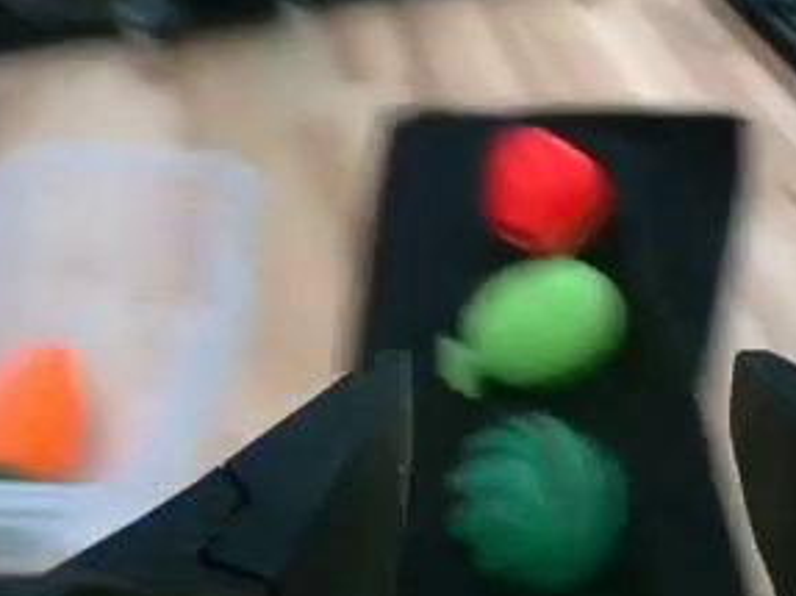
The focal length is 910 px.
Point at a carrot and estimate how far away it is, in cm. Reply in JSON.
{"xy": [23, 417], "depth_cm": 35.2}
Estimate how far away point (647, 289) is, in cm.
43.2
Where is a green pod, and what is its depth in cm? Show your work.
Position in the image: (542, 320)
Edge pixels: (521, 261), (537, 385)
Size in the image = √((537 - 521)² + (385 - 261)²) = 125 px
Physical size ≈ 5.6 cm
Distance from the camera = focal length · physical size / size in the image = 910 · 5.6 / 125 = 40.8 cm
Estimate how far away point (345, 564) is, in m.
0.075
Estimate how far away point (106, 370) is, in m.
0.415
